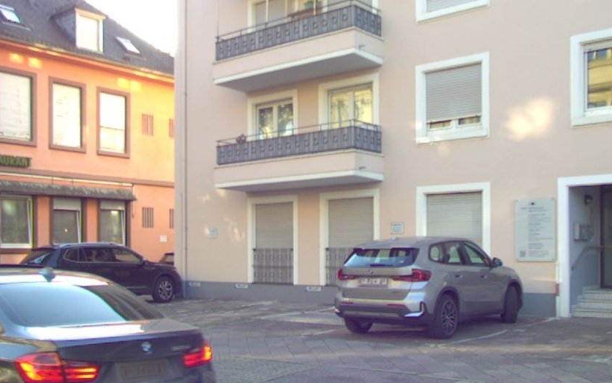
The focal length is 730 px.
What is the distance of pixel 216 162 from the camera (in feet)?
62.3

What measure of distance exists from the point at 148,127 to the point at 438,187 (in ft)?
51.8

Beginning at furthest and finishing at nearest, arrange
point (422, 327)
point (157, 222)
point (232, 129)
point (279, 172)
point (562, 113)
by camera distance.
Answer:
1. point (157, 222)
2. point (232, 129)
3. point (279, 172)
4. point (562, 113)
5. point (422, 327)

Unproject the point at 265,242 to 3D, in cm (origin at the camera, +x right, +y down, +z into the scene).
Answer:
(-109, 134, 1941)

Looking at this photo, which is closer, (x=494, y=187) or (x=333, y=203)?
(x=494, y=187)

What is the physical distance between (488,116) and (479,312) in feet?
15.4

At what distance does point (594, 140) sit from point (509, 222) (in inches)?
88.0

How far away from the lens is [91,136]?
87.4 feet

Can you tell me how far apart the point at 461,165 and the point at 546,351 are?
6.41 meters

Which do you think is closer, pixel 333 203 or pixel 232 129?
pixel 333 203

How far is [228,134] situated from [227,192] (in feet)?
5.14

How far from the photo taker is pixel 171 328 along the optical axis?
15.5 feet

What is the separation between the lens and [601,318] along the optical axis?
47.1 feet

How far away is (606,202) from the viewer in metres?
16.1

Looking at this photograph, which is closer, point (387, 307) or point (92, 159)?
point (387, 307)

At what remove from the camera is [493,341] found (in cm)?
1139

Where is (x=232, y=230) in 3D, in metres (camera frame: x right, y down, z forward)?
(-2.06, 1.05, 20.13)

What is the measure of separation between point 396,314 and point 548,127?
19.5 ft

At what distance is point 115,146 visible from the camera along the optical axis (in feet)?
92.0

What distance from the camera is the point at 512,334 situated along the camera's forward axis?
40.4 ft

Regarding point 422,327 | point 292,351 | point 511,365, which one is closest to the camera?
point 511,365

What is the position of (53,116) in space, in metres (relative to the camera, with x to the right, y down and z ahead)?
(-8.93, -2.56, 25.57)

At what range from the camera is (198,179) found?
69.2 ft
